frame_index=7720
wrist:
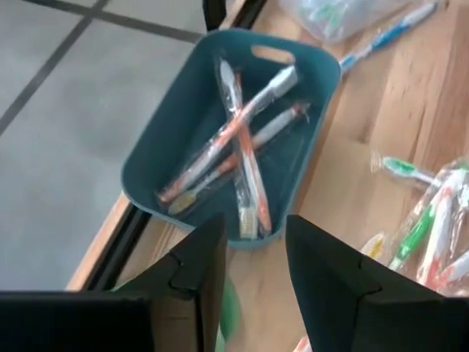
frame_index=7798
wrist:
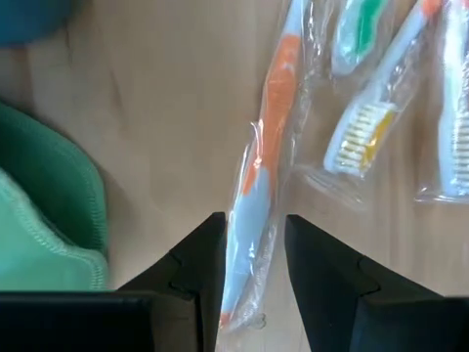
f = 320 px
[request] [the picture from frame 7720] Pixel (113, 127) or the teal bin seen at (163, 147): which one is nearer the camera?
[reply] The teal bin seen at (163, 147).
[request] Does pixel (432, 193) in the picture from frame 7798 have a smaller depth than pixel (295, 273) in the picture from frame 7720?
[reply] No.
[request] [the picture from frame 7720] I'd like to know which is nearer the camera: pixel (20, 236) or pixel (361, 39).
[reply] Pixel (361, 39).
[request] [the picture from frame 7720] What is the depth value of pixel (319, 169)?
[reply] 33.1cm.
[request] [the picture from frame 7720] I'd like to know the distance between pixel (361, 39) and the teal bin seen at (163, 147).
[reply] 28.7cm.
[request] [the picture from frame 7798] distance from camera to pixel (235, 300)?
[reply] 13.3cm.
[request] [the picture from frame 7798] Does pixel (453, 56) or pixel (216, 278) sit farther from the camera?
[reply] Pixel (453, 56).
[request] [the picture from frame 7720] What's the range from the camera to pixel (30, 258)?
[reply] 119.8cm.
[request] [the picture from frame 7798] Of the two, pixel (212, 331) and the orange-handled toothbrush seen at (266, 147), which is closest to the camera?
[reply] Pixel (212, 331).
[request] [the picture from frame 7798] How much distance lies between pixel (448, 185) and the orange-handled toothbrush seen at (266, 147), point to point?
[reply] 7.4cm.
